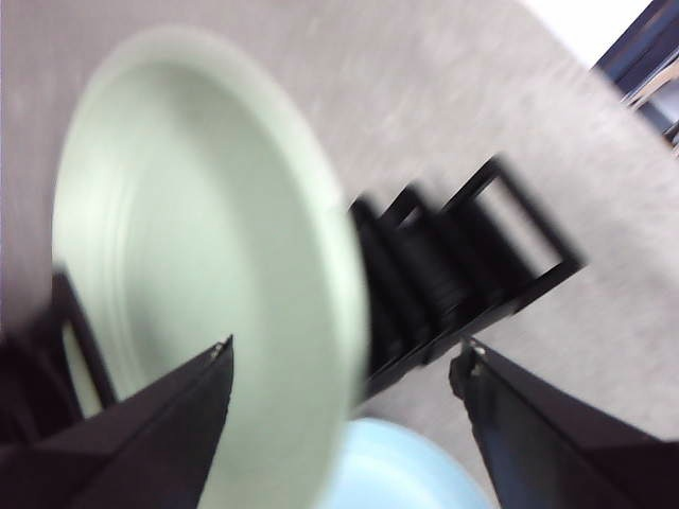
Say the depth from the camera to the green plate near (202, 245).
around 21 cm
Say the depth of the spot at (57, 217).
around 24 cm
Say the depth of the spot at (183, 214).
around 22 cm
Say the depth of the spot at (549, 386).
around 10 cm
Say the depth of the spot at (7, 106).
around 35 cm
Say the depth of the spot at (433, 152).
around 52 cm
